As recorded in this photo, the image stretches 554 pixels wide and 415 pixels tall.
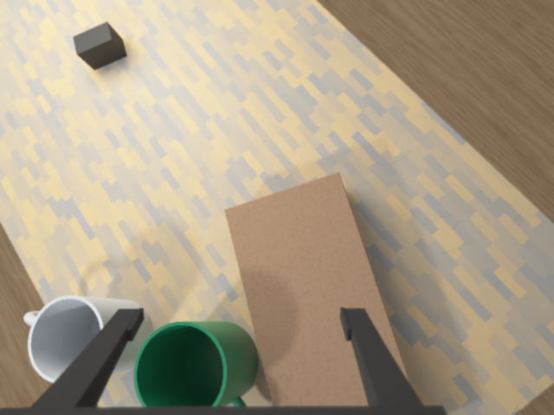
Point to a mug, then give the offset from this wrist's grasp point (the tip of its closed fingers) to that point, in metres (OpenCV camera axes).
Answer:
[196,365], offset (-0.076, 0.135, 0.327)

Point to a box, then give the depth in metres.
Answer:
[307, 290], 0.429 metres

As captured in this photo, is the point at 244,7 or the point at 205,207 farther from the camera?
the point at 244,7

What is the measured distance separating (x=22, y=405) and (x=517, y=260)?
4.883 ft

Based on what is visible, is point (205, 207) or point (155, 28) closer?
point (205, 207)

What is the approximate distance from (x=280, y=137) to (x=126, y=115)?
0.695 ft

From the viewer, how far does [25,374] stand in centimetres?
139.0

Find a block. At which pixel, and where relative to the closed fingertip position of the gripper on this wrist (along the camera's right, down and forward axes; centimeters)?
[99,46], offset (-21.8, -24.6, 42.2)

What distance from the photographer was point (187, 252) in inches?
20.43

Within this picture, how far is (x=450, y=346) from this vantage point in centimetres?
43.8

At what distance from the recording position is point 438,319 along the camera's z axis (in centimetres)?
44.6

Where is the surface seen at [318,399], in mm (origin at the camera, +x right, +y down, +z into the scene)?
(37, 175, 403)

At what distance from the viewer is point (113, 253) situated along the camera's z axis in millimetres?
538

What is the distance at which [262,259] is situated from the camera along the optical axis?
445mm

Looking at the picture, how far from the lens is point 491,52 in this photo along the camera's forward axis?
1334 millimetres

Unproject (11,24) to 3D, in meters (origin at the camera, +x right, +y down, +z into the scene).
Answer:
(-0.399, -0.275, 0.666)

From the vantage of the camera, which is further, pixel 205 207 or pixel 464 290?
pixel 205 207

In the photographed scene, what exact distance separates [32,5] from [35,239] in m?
0.364

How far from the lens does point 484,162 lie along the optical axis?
47.4 centimetres

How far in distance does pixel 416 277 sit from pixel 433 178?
0.109m
